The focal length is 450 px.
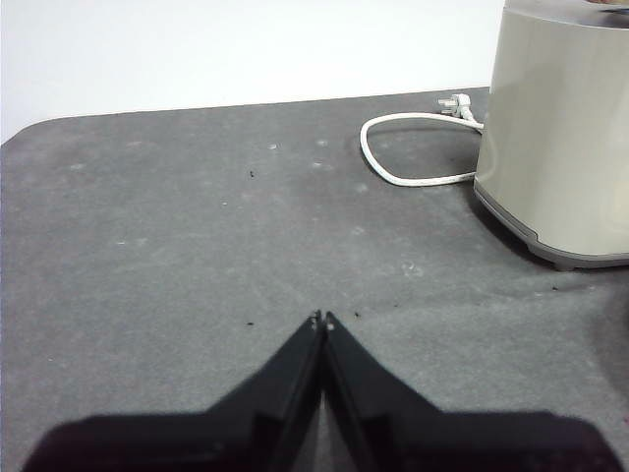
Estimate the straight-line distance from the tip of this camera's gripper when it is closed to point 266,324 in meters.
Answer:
0.178

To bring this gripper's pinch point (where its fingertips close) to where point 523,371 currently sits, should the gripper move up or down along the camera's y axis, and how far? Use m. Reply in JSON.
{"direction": "down", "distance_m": 0.052}

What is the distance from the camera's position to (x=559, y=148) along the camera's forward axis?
29.9cm

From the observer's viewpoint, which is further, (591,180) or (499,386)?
(591,180)

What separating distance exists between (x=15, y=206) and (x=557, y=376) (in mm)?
502

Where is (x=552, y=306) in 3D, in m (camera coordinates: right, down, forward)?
(0.159, 0.048, 0.310)

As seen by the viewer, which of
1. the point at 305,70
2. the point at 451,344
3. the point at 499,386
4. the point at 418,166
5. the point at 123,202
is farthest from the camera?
the point at 305,70

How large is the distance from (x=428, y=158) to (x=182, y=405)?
398 mm

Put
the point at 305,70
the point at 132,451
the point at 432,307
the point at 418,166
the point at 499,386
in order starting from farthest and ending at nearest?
1. the point at 305,70
2. the point at 418,166
3. the point at 432,307
4. the point at 499,386
5. the point at 132,451

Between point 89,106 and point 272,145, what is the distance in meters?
0.331

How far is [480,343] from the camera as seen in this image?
11.15 inches

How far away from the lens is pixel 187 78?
27.73 inches

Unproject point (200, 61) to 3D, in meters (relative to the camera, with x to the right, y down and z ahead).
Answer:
(-0.187, -0.272, 0.695)

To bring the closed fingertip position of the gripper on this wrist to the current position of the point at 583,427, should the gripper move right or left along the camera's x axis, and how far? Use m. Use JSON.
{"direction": "right", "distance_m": 0.033}

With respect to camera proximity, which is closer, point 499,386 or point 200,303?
point 499,386

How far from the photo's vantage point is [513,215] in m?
0.355

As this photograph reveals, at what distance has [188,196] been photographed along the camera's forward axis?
468mm

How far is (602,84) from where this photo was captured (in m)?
0.264

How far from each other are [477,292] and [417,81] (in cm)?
54.6

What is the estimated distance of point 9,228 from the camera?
16.53 inches

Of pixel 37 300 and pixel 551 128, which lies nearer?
pixel 551 128

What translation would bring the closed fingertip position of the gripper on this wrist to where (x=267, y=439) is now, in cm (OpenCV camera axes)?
(-0.8, 0.2, -6.9)

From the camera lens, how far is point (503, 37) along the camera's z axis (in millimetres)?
343

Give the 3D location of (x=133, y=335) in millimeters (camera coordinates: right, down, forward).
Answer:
(-126, 66, 299)

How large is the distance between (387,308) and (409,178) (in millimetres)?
218

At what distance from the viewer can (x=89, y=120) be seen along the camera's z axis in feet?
2.266

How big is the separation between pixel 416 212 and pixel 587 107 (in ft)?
0.576
